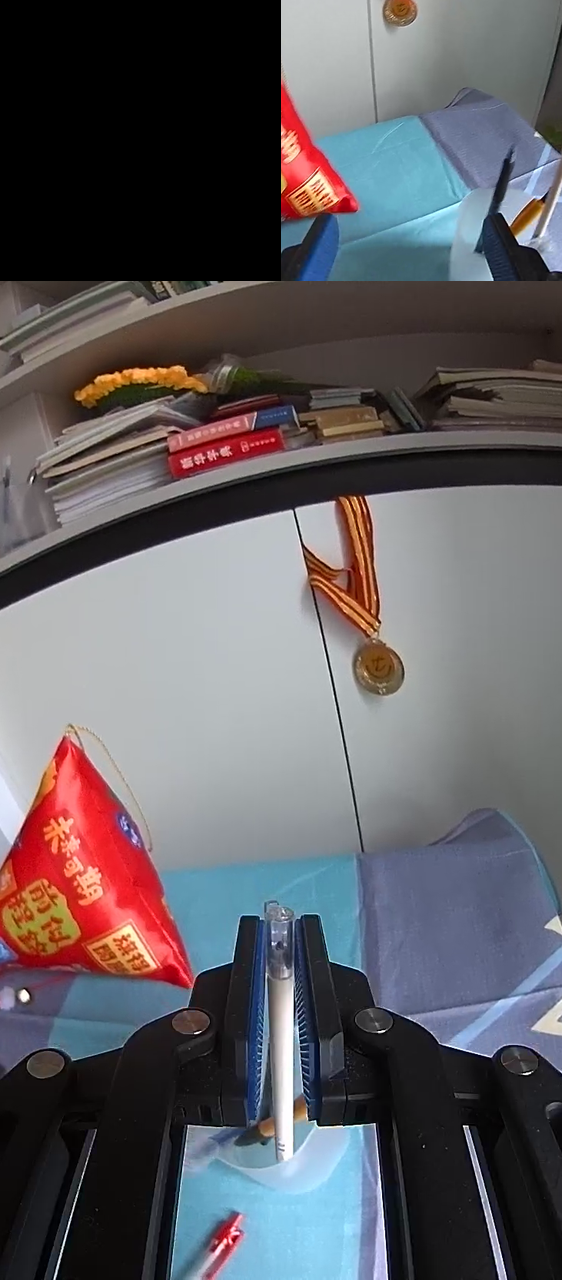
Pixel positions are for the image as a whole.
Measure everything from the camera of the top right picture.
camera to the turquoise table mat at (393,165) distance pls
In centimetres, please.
It's roughly 39.9 cm from the lens.
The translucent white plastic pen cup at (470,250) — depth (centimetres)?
I'd say 21.3 cm.
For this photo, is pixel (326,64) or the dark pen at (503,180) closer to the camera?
The dark pen at (503,180).
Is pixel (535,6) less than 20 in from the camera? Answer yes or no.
No
